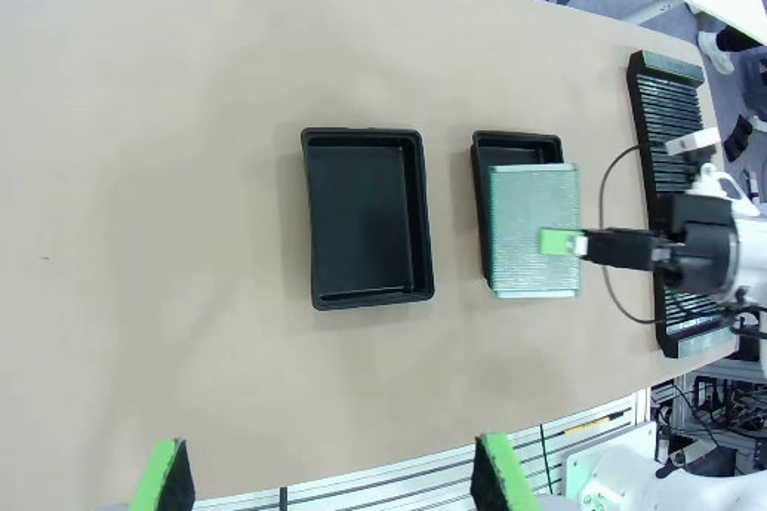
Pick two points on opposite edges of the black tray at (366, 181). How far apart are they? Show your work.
True size ~ 12.7 cm
Edges: (312, 220), (425, 212)
Apparent size = sqrt((425 - 312)**2 + (220 - 212)**2) = 113 px
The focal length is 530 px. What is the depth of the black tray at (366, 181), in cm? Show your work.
Distance = focal length * true size / apparent size = 530 * 12.7 / 113 = 59.6 cm
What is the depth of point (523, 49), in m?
0.66
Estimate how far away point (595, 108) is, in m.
0.69
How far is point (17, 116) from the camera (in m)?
0.47
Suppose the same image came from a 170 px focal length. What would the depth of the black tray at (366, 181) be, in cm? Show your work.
Distance = focal length * true size / apparent size = 170 * 12.7 / 113 = 19.1 cm
